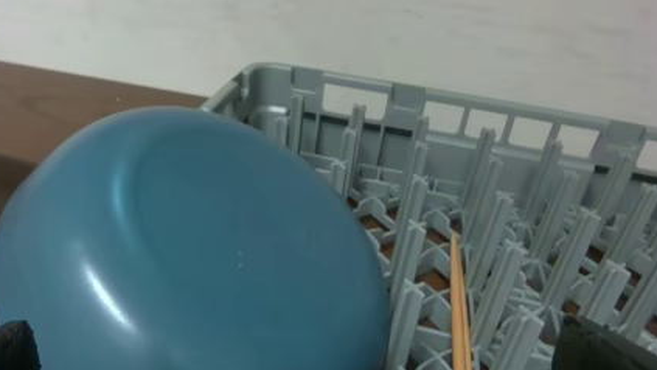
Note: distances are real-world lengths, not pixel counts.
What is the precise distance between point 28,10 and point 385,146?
0.50 m

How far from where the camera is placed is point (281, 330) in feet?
0.65

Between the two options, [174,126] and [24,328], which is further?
[174,126]

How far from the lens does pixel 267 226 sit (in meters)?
0.23

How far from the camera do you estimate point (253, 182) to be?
0.819 ft

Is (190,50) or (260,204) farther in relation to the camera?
(190,50)

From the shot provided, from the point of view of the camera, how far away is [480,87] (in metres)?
0.58

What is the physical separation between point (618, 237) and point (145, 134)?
13.52 inches

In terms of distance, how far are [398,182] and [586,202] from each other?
6.79 inches

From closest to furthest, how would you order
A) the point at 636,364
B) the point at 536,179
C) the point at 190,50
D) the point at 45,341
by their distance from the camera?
the point at 636,364
the point at 45,341
the point at 536,179
the point at 190,50

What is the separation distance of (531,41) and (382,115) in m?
0.20

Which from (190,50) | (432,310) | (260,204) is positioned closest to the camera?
(260,204)

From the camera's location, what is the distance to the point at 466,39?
1.831 ft

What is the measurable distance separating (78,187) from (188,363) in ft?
0.27

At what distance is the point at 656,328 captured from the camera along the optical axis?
14.38 inches

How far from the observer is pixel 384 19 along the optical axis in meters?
0.56

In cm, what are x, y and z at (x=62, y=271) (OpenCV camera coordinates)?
(-9.6, 3.1, 17.6)

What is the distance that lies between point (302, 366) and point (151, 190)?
3.70 inches

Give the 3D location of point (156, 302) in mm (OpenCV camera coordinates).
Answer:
(-62, 42, 177)

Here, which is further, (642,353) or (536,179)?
(536,179)

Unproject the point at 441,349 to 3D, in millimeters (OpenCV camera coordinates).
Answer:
(70, 102, 318)

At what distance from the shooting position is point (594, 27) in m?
0.53

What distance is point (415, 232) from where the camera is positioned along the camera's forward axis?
0.28 m
